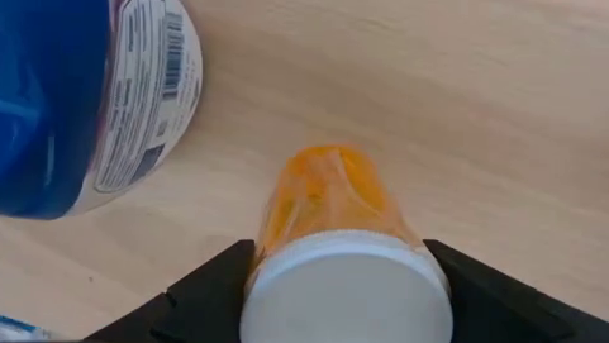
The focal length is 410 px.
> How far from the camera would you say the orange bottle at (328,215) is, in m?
The depth is 0.090 m.
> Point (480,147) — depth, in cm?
It's about 15.6 cm away.
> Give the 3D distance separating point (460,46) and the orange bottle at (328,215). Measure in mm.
95 mm or so.
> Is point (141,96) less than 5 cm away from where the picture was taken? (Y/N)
N
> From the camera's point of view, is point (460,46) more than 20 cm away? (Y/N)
N
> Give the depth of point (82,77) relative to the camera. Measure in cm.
The depth is 8.5 cm.
